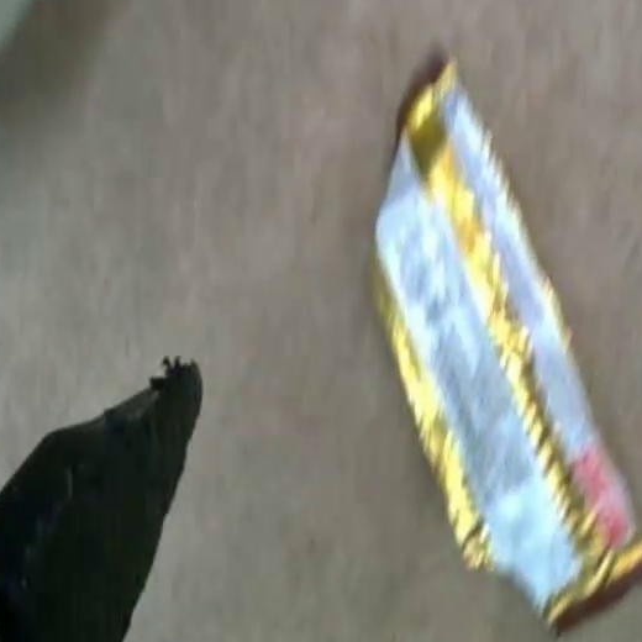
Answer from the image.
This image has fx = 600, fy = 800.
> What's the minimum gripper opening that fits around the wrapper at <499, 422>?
around 75 millimetres
